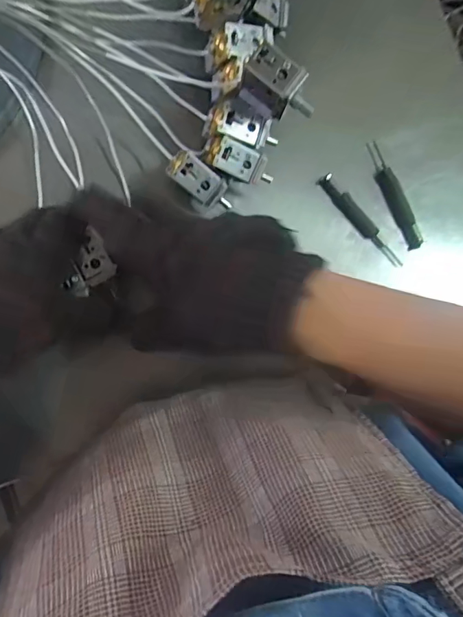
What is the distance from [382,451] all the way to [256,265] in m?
0.118

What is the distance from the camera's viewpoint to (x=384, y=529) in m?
0.206

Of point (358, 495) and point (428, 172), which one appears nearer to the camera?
point (358, 495)

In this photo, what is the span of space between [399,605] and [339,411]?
0.140 metres

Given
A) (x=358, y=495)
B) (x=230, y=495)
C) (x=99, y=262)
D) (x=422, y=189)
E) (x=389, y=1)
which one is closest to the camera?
(x=358, y=495)

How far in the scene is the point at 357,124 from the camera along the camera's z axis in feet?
1.440

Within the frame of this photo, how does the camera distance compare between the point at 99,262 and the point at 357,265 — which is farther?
the point at 357,265

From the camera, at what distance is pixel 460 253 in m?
0.429

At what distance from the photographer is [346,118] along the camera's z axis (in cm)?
44.1

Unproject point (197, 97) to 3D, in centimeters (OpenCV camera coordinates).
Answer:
(-2.8, -17.6, 40.3)

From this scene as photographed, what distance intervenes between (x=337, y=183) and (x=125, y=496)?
31.1 centimetres

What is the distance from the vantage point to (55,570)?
8.68 inches

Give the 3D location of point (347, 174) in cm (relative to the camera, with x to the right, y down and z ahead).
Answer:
(10.3, -11.9, 42.7)

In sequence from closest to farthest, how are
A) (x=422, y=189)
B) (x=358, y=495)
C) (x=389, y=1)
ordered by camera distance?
(x=358, y=495), (x=422, y=189), (x=389, y=1)

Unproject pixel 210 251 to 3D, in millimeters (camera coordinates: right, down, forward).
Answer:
(-12, -32, 270)

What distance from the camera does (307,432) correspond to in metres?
0.259

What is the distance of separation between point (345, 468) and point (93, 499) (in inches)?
5.06

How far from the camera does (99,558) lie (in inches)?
8.48

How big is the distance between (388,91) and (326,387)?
29.2cm

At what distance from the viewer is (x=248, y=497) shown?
242 mm

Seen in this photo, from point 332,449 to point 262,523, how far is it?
0.051 metres

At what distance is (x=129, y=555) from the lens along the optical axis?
0.219m

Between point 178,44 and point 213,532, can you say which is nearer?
point 213,532
